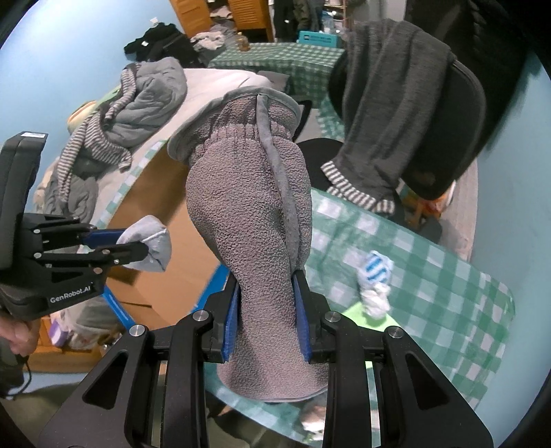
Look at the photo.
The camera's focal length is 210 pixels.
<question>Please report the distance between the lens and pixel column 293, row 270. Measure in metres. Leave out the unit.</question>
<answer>0.113</answer>
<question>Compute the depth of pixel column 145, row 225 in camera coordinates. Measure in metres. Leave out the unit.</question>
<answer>0.180</answer>
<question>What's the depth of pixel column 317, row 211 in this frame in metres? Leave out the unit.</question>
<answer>0.346</answer>
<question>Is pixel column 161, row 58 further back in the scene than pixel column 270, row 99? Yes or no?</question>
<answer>Yes</answer>
